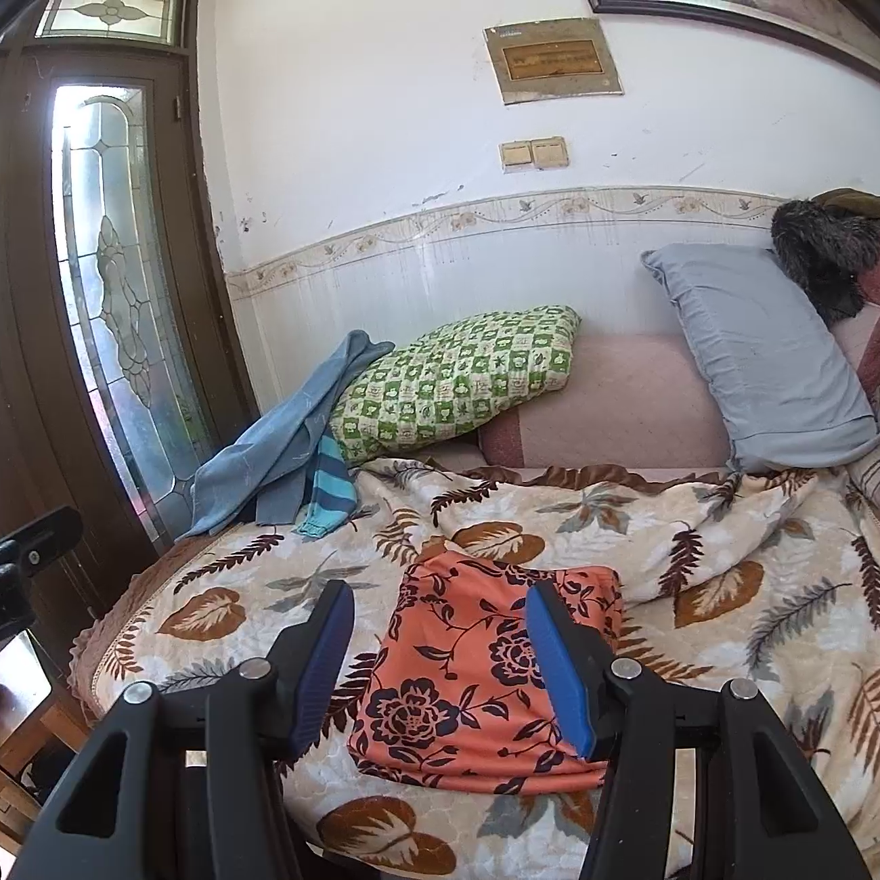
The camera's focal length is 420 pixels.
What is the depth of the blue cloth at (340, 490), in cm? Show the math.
True span ≈ 9.2 cm
Opposite edges: (313, 482), (357, 495)
Span in pixels = √((357 − 313)² + (495 − 482)²) = 46 px
Distance from the camera = focal length × true span ÷ span in pixels = 420 × 9.2 ÷ 46 = 84.0 cm
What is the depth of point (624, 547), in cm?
55.9
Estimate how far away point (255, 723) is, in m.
0.065
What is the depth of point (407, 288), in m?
1.119
